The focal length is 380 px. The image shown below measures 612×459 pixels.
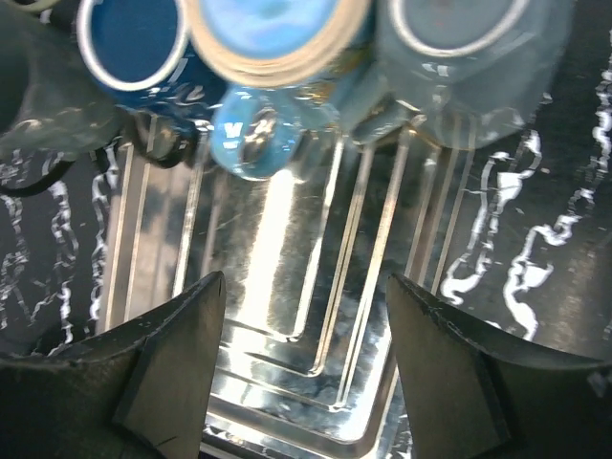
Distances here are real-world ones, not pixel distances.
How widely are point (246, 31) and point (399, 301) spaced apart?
126 millimetres

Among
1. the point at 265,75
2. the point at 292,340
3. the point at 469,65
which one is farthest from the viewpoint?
the point at 292,340

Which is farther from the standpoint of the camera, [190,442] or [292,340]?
[292,340]

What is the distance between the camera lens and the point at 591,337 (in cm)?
24.0

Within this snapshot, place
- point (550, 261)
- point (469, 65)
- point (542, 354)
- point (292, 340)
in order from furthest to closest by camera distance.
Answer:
point (292, 340) → point (550, 261) → point (469, 65) → point (542, 354)

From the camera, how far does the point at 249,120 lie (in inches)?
7.20

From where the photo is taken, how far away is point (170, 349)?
0.09 metres

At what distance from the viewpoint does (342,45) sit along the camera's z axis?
0.15 m

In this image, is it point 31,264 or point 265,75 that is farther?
point 31,264

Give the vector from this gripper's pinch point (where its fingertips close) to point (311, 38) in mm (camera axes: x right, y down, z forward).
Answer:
(2, -98, 1)

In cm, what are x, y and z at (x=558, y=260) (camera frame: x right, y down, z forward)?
(16.1, 1.7, 24.0)

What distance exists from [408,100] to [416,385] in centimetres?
12.1

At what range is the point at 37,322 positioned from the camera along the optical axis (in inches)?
13.81

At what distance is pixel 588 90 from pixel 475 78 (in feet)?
0.47

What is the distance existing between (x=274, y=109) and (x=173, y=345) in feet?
0.43

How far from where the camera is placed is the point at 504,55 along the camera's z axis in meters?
0.13

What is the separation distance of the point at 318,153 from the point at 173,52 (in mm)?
115

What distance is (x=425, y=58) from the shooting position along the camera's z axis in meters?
0.14

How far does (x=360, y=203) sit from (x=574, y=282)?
14.7 cm

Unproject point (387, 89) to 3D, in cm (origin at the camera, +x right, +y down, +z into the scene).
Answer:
(3.7, -6.8, 17.6)

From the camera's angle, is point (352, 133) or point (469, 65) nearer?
point (469, 65)

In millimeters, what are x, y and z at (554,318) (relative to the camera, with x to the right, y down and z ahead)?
(161, 56, 244)

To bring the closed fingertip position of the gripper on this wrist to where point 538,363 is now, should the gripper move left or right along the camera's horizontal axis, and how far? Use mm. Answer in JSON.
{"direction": "right", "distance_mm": 40}

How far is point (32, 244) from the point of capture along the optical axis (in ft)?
1.12

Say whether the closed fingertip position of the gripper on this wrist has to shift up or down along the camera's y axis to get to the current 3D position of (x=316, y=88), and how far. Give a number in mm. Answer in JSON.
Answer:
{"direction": "up", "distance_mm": 85}

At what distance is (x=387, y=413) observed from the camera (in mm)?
275

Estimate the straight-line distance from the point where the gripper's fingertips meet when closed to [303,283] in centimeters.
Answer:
13.5
